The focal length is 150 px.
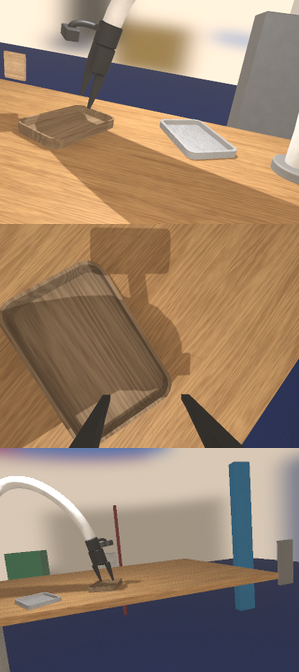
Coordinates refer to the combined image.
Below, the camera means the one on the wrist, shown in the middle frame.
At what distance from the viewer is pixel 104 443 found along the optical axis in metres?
0.17

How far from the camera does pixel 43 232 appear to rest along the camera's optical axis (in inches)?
7.05

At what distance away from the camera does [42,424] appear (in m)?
0.16

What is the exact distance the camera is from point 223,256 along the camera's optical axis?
22.9cm

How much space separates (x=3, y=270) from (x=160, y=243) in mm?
198

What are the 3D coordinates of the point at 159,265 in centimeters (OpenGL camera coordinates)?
(1.2, 9.3, -20.7)

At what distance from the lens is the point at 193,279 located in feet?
0.71

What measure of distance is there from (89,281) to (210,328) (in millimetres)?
171

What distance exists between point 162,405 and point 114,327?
11.8 centimetres

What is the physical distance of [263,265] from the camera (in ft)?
0.79

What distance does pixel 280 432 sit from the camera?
95.8 cm

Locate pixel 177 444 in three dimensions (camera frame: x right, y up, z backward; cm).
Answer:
(3.5, -14.0, -19.1)

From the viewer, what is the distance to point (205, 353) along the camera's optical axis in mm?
210

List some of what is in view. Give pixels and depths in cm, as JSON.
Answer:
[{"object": "tray", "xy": [85, 348], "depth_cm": 17.5}]

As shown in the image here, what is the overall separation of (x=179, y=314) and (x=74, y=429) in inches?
7.38
